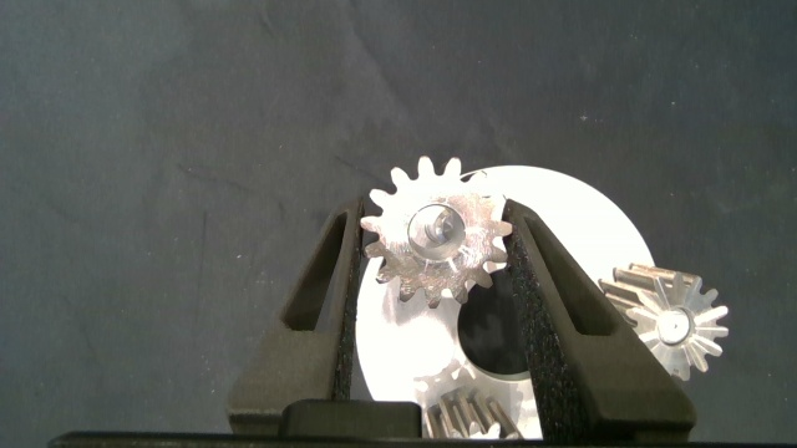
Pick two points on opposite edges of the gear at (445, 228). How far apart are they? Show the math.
True span ≈ 3.7 cm
Edge pixels: (372, 257), (498, 208)
Span in the image = sqrt((498 - 372)^2 + (257 - 208)^2) = 135 px
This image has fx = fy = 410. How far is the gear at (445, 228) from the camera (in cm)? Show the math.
Depth = focal length * true span / span in the image = 410 * 3.7 / 135 = 11.2 cm
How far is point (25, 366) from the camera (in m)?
0.171
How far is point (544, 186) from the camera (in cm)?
17.5
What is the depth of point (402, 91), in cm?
18.0
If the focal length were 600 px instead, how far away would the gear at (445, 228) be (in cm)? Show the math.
Depth = focal length * true span / span in the image = 600 * 3.7 / 135 = 16.4 cm
